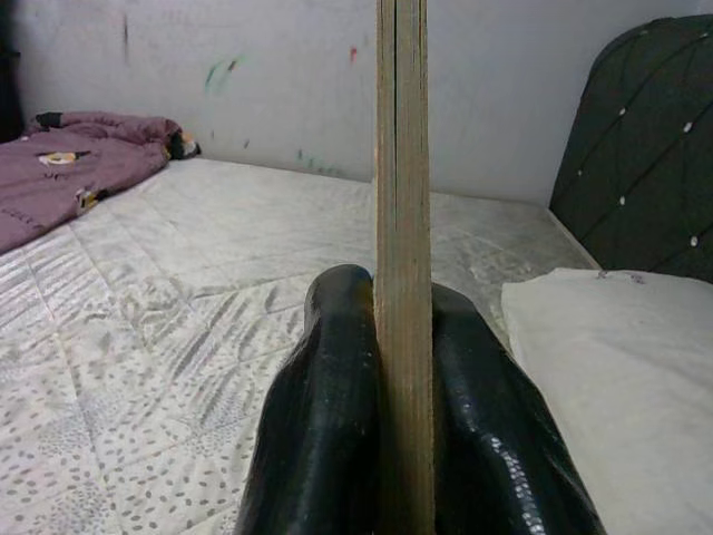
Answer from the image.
**Say the depth of the point at (406, 244). Use metres. Digits only.**
0.070

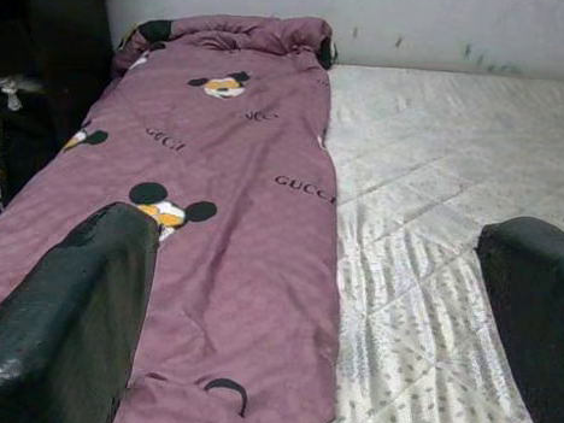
**Say the depth of the point at (165, 65). Use metres. Digits only.**
1.164

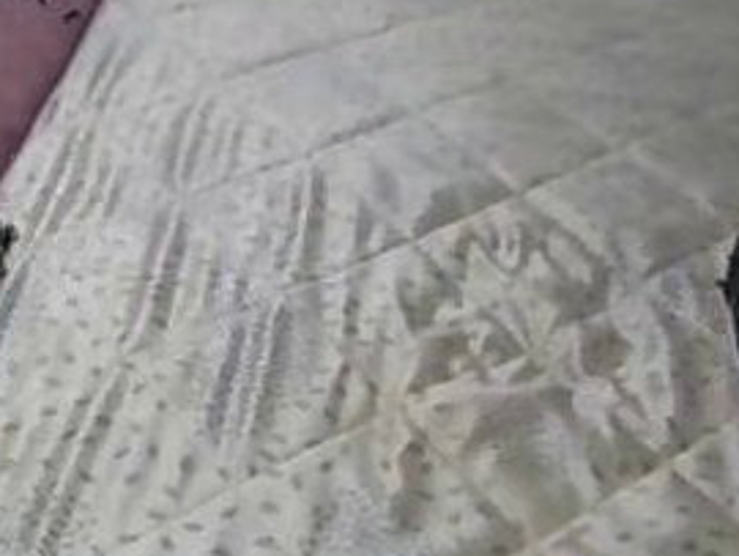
**Say the depth of the point at (636, 212). Use metres. Digits only.**
0.730

